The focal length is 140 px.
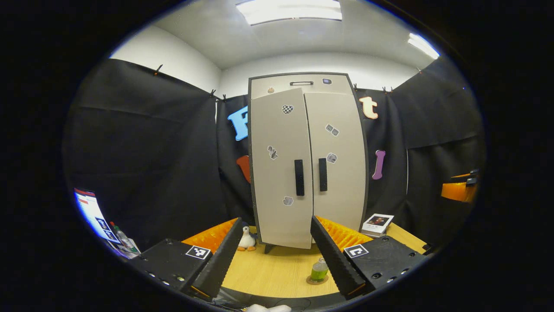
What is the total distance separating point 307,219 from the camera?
505mm

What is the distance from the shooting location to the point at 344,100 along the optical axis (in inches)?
19.91

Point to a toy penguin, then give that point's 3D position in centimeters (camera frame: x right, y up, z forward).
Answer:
(247, 239), at (-19.3, -54.6, 68.4)

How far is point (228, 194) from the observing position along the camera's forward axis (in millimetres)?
1181

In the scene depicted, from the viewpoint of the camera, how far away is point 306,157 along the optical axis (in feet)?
1.631

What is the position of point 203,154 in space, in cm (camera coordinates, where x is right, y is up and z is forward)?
(-59.2, 3.9, 96.8)

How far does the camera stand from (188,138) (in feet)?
2.702

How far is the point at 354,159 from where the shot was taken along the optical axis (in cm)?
50.1

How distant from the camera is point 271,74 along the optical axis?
1.881 feet

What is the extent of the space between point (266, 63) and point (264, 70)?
0.166 metres

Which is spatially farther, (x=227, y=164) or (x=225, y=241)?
(x=227, y=164)

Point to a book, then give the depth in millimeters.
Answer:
(377,224), 530 millimeters

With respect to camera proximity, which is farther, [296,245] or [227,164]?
[227,164]

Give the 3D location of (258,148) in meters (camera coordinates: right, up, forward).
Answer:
(-0.088, 0.045, 0.562)

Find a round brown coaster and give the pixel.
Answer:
[309, 281]

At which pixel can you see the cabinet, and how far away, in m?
[306, 160], 0.497 m

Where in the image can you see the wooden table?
(268, 273)

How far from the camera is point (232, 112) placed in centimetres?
116.4

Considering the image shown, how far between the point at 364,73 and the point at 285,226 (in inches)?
78.35

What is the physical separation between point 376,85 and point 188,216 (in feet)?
7.704

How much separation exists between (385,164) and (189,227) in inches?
63.47

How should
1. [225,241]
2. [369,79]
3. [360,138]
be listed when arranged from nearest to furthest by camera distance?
[225,241]
[360,138]
[369,79]
